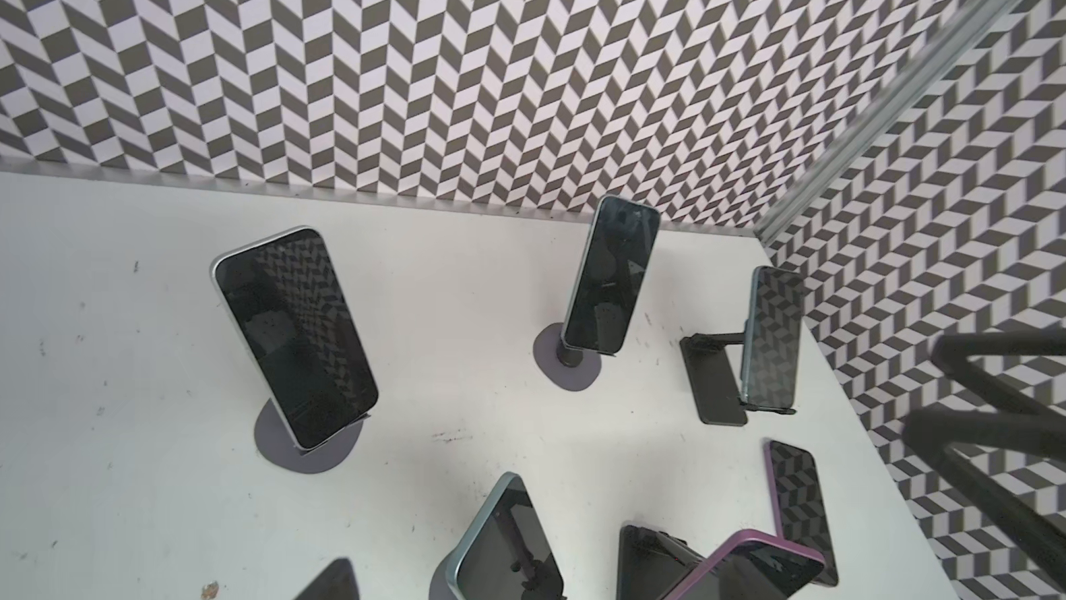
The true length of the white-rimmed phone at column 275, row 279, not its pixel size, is 144mm.
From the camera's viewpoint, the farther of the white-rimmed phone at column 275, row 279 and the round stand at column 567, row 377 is the round stand.
